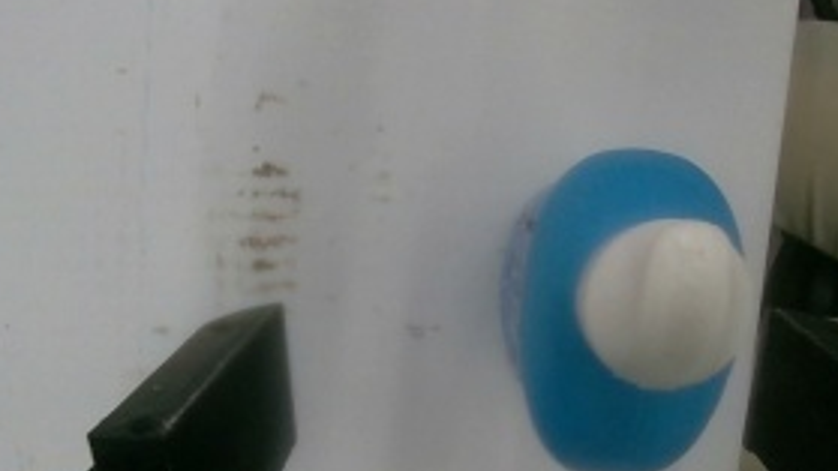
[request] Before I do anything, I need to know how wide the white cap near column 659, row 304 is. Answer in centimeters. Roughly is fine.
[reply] 3 cm
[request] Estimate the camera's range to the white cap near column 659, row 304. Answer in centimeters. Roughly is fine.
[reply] It's about 12 cm away.
